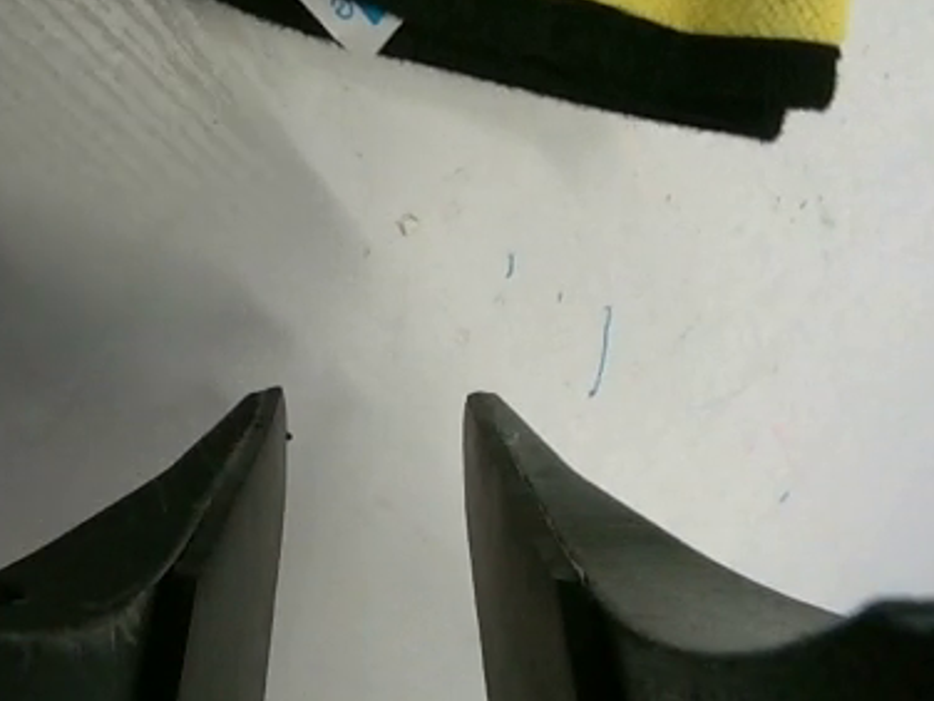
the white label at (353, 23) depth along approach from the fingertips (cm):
5
